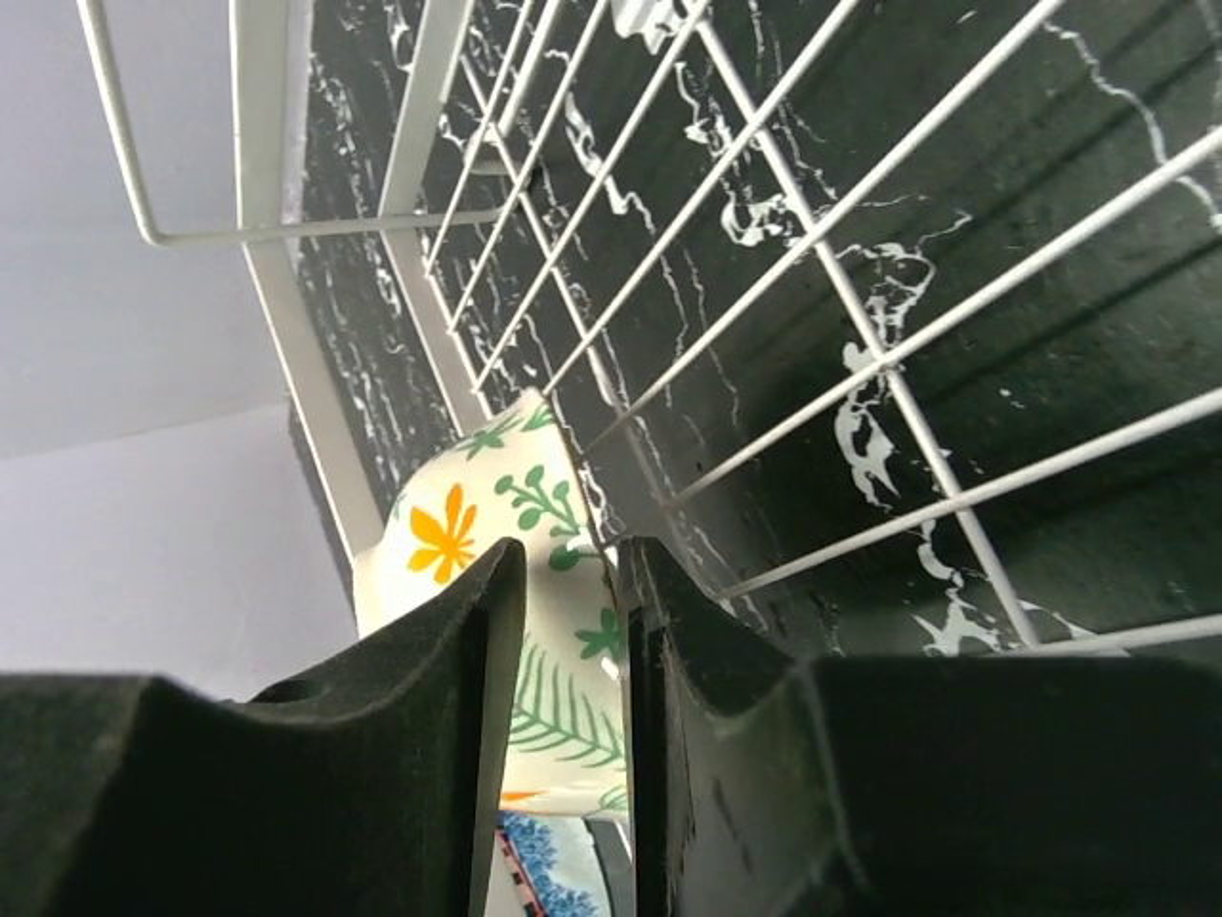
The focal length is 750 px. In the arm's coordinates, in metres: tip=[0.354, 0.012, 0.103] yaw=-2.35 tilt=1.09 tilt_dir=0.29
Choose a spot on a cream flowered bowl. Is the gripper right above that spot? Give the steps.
Cream flowered bowl: pixel (503, 482)
Where the gripper would land: (571, 550)
Gap right in the picture ≈ -0.021 m
Gap up in the picture ≈ 0.007 m
Picture right, in the arm's axes = (cos(yaw), sin(yaw)) = (cos(-2.35), sin(-2.35)) = (-0.703, -0.711)
Picture up, in the arm's axes = (-sin(yaw), cos(yaw)) = (0.711, -0.703)
Move = gap right × picture right + gap up × picture up = -0.021 × (-0.703, -0.711) + 0.007 × (0.711, -0.703) = (0.020, 0.010) m
Goal = tip + move = (0.354, 0.012) + (0.020, 0.010) = (0.374, 0.022) m
Distance to move = √(0.020² + 0.010²) = 0.022 m
Lined up (within 0.02 m)? 0.022 ≥ 0.02, so no
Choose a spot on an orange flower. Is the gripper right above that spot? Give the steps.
Orange flower: pixel (447, 545)
Where the gripper would land: (571, 550)
Gap right in the picture ≈ -0.023 m
Gap up in the picture ≈ -0.006 m
Picture right, in the arm's axes = (cos(yaw), sin(yaw)) = (cos(-2.35), sin(-2.35)) = (-0.703, -0.711)
Picture up, in the arm's axes = (-sin(yaw), cos(yaw)) = (0.711, -0.703)
Move = gap right × picture right + gap up × picture up = -0.023 × (-0.703, -0.711) + (-0.006) × (0.711, -0.703) = (0.012, 0.021) m
Goal = tip + move = (0.354, 0.012) + (0.012, 0.021) = (0.366, 0.033) m
Distance to move = √(0.012² + 0.021²) = 0.024 m
Lined up (within 0.02 m)? 0.024 ≥ 0.02, so no
